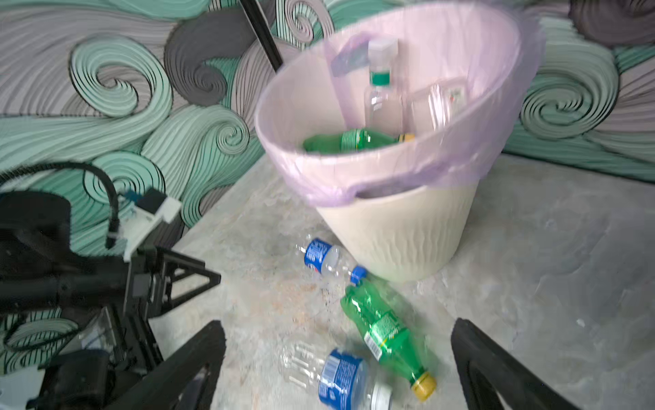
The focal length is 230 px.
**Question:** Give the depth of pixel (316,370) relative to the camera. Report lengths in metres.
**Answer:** 0.363 m

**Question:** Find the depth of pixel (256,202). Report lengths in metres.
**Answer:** 0.645 m

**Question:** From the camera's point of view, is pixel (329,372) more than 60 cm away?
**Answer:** No

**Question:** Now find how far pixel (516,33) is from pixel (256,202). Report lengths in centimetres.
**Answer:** 60.3 cm

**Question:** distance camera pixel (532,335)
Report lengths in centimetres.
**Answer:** 30.7 cm

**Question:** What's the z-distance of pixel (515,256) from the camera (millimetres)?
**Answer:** 366 mm

